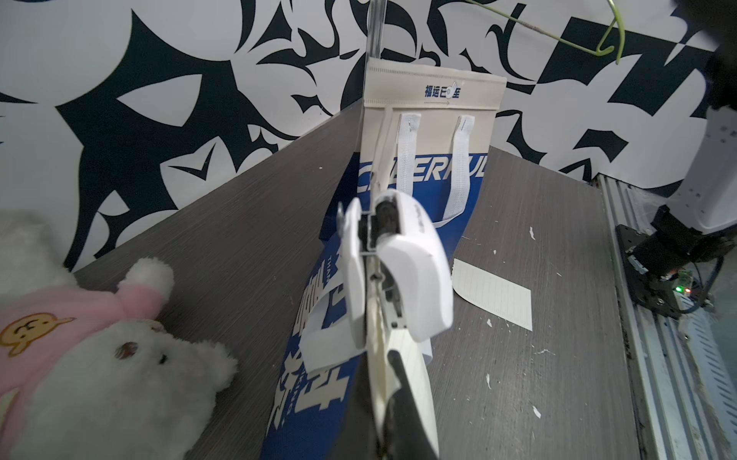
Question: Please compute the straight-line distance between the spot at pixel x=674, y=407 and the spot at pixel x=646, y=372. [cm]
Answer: 4.0 centimetres

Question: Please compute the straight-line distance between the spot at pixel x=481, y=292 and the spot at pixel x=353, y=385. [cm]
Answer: 38.3 centimetres

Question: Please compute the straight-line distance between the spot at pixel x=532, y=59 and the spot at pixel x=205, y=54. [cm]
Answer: 71.4 centimetres

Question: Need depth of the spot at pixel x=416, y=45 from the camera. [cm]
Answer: 74.2 centimetres

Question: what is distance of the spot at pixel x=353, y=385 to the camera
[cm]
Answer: 7.4 centimetres

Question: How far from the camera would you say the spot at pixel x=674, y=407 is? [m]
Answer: 0.335 metres

